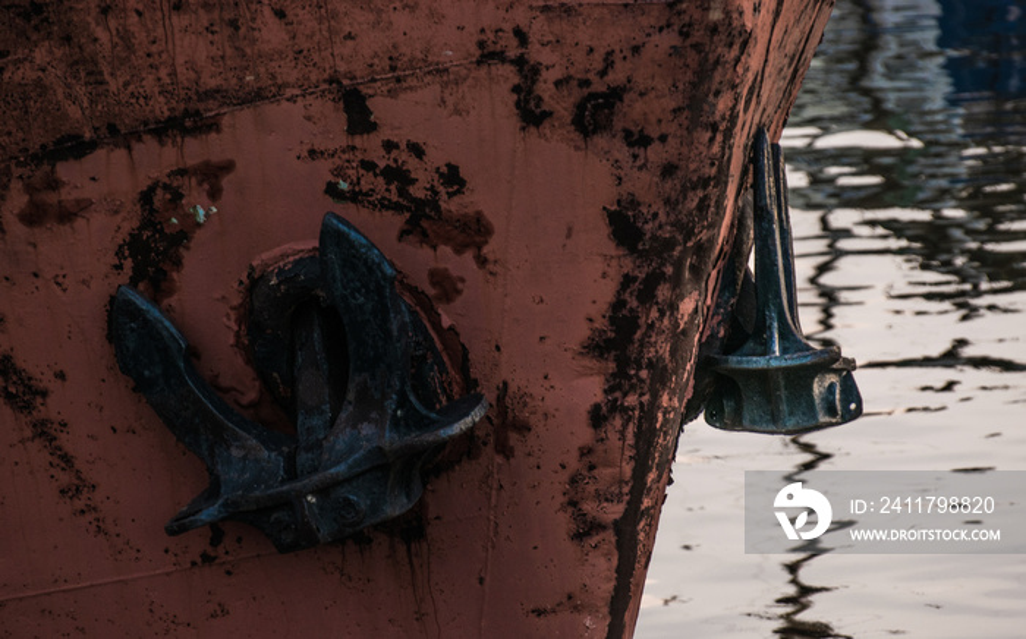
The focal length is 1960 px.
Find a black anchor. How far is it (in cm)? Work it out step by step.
Pixel: (321, 399)
Edge pixels: (151, 405), (480, 396)
Apparent size = √((480 - 151)² + (405 - 396)²) = 329 px
Physical size ≈ 80.9 cm
Distance from the camera = focal length · physical size / apparent size = 1960 · 80.9 / 329 = 482.0 cm
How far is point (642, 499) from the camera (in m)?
5.072
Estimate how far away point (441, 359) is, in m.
4.922
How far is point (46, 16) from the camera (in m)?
4.688
